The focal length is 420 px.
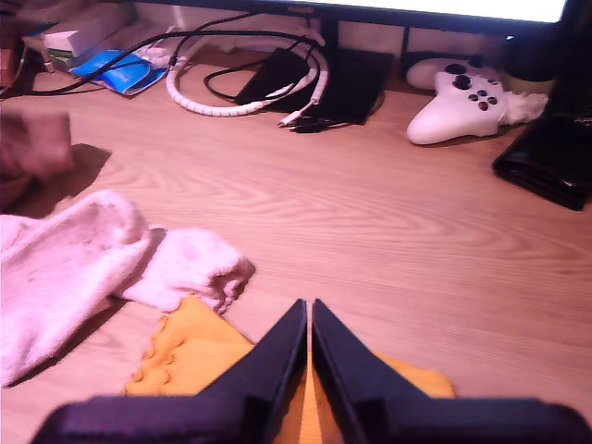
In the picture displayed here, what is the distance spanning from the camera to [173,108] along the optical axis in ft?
1.863

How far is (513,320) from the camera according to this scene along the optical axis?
0.325 meters

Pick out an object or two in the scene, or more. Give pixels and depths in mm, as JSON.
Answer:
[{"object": "controller", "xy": [458, 105], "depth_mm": 455}]

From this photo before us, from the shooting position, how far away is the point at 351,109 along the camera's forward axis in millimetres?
527

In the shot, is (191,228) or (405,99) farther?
(405,99)

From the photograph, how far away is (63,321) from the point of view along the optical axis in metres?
0.325

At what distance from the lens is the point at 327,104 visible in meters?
0.535

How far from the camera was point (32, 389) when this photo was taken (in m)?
0.311

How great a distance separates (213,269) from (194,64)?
0.437 metres

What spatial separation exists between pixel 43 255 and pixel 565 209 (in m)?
0.460

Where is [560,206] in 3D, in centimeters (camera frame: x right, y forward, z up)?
(24.7, 40.3, 1.7)

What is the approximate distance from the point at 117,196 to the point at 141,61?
1.175ft

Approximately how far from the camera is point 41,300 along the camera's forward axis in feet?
1.075

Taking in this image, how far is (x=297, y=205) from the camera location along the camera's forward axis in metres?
0.427

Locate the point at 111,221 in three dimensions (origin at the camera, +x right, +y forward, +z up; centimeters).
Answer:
(-15.5, 34.1, 0.2)

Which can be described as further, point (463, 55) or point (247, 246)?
point (463, 55)

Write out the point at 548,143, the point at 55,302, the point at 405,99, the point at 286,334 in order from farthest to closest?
the point at 405,99 → the point at 548,143 → the point at 55,302 → the point at 286,334

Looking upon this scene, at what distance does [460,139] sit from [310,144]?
0.173 meters
